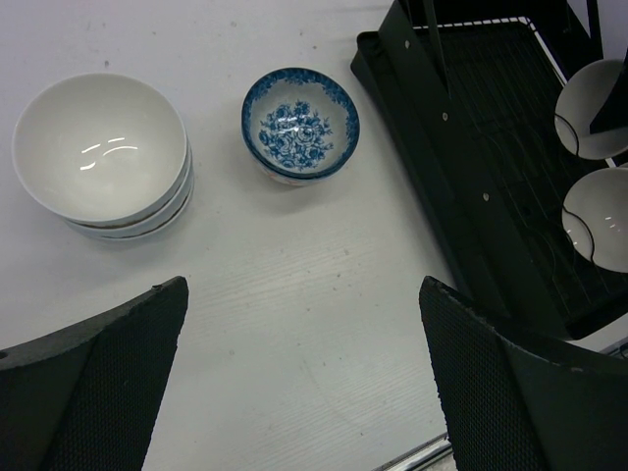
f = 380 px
Operator: how far away is the surface at <508, 442> from the camera in this shot
Give it in inches. Answer in JSON.
Robot: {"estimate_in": 3.4}
Operator: What's the distance from my viewpoint to the surface at <273, 396> in inches? Answer in JSON.
Robot: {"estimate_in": 14.1}
Operator: ok so the surface at <199, 281> and the surface at <518, 435>, which one is further away from the camera in this shot
Answer in JSON.
Robot: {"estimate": "surface at <199, 281>"}
Operator: I'd like to know the distance between the surface at <199, 281> and the surface at <421, 129>. Give it in inches. Answer in JSON.
Robot: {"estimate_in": 11.7}
